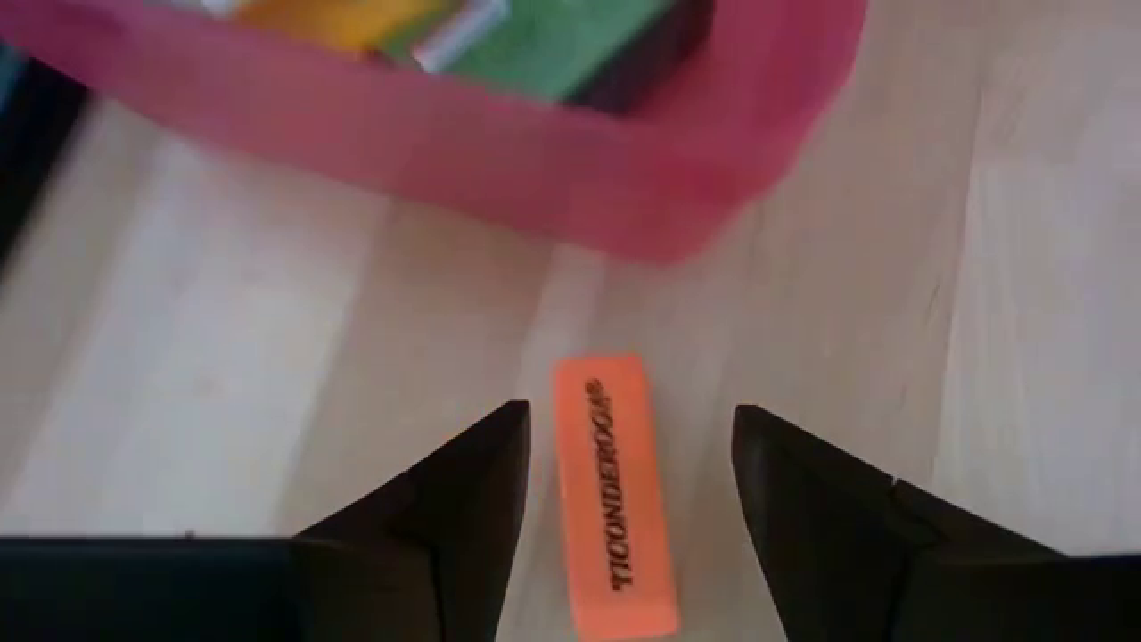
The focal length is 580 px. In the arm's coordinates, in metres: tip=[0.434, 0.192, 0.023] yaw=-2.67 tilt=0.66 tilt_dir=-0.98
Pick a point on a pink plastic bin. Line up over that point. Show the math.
Pink plastic bin: pixel (589, 175)
Where the gripper would land: (630, 438)
Offset right in the picture ≈ -0.005 m
Offset up in the picture ≈ 0.040 m
Picture right, in the arm's axes = (cos(yaw), sin(yaw)) = (cos(-2.67), sin(-2.67)) = (-0.891, -0.454)
Picture up, in the arm's axes = (-sin(yaw), cos(yaw)) = (0.454, -0.891)
Move = offset right * picture right + offset up * picture up = -0.005 * (-0.891, -0.454) + 0.040 * (0.454, -0.891) = (0.023, -0.033) m
Target = tip + move = (0.434, 0.192) + (0.023, -0.033) = (0.457, 0.159) m
Length of the move = sqrt(0.023^2 + (-0.033)^2) = 0.040 m
Lined up before the move (within 0.02 m)? 0.040 >= 0.02, so no
